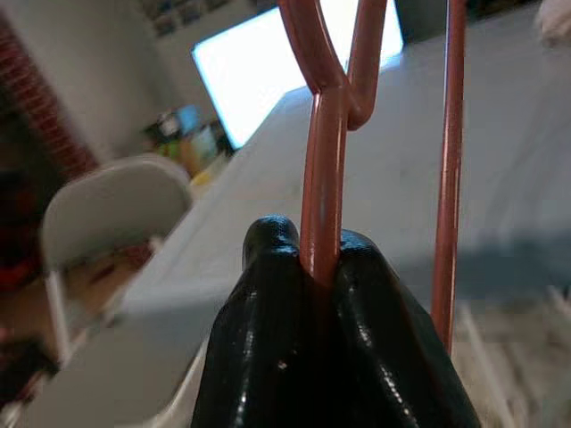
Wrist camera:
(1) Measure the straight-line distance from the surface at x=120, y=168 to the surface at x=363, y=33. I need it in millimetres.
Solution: Approx. 826 mm.
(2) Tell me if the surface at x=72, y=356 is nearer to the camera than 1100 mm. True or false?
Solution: True.
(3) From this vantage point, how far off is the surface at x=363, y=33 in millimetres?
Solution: Approx. 91 mm.
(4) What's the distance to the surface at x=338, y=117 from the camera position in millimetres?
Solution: Approx. 77 mm.
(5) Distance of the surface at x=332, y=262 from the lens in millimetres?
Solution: Approx. 70 mm.
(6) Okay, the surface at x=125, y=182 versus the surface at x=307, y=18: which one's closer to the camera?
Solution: The surface at x=307, y=18.
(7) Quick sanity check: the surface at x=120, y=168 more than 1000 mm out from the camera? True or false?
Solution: False.
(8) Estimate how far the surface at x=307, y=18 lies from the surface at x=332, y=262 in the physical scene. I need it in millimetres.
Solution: Approx. 47 mm.
